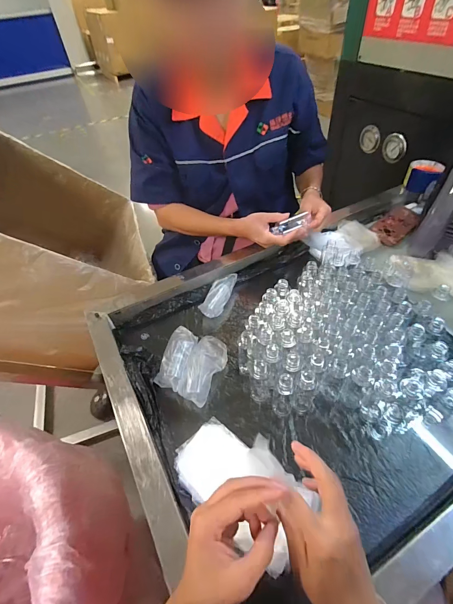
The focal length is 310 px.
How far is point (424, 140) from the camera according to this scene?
2.910 feet

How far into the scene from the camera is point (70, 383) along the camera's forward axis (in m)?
1.12

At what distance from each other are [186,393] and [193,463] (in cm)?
10.5

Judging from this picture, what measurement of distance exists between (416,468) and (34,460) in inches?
23.97

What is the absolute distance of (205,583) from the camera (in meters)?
0.27

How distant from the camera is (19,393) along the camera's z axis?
122.5 centimetres

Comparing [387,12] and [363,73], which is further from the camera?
[363,73]

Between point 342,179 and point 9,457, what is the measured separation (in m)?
1.32

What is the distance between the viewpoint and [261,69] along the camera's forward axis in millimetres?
646

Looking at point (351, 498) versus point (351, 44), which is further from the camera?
point (351, 44)

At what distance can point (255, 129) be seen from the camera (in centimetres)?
67.9

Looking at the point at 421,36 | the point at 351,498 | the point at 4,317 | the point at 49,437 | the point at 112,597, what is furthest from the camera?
the point at 421,36

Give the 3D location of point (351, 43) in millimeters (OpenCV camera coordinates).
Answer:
(395, -821, 970)

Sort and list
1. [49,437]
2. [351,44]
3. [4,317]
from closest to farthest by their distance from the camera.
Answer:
1. [49,437]
2. [4,317]
3. [351,44]

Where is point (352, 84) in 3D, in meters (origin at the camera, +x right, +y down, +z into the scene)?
(0.425, -0.735, 1.034)

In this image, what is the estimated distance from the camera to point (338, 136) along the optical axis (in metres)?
1.17

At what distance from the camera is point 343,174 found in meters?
1.20

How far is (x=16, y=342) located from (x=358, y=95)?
4.155 ft

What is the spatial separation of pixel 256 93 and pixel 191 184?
9.35 inches

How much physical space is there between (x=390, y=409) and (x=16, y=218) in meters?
1.18

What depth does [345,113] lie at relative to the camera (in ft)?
3.61

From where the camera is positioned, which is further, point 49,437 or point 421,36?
point 421,36

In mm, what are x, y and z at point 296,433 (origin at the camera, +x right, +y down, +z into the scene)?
(109, 203, 473)
